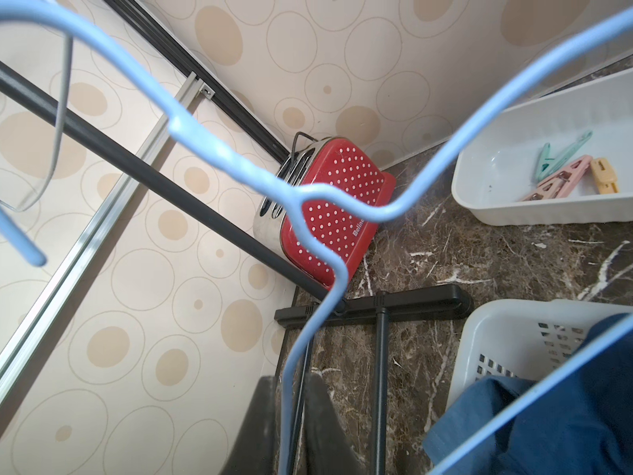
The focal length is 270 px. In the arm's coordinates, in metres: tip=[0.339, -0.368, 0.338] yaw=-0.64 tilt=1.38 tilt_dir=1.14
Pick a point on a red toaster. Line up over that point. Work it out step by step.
Red toaster: at (333, 162)
Where the gripper would land: (500, 465)
Gap right in the image ≈ -0.043 m
Gap up in the image ≈ 0.406 m
Image right, in the arm's axes = (cos(yaw), sin(yaw)) = (cos(-0.64), sin(-0.64)) = (0.802, -0.597)
Image up, in the arm's axes = (-sin(yaw), cos(yaw)) = (0.597, 0.802)
Move = gap right * image right + gap up * image up = -0.043 * (0.802, -0.597) + 0.406 * (0.597, 0.802) = (0.208, 0.351) m
Target = tip + move = (0.339, -0.368) + (0.208, 0.351) = (0.547, -0.017) m
Length of the move = sqrt(0.208^2 + 0.351^2) = 0.408 m
Lined up before the move (within 0.02 m)? 0.408 >= 0.02, so no
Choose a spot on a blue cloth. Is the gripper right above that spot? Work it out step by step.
Blue cloth: at (597, 426)
Where the gripper would land: (500, 465)
Gap right in the image ≈ 0.064 m
Gap up in the image ≈ 0.013 m
Image right, in the arm's axes = (cos(yaw), sin(yaw)) = (cos(-0.64), sin(-0.64)) = (0.802, -0.597)
Image up, in the arm's axes = (-sin(yaw), cos(yaw)) = (0.597, 0.802)
Move = gap right * image right + gap up * image up = 0.064 * (0.802, -0.597) + 0.013 * (0.597, 0.802) = (0.059, -0.028) m
Target = tip + move = (0.339, -0.368) + (0.059, -0.028) = (0.398, -0.396) m
Length of the move = sqrt(0.059^2 + (-0.028)^2) = 0.065 m
Lined up (within 0.02 m)? 0.065 >= 0.02, so no
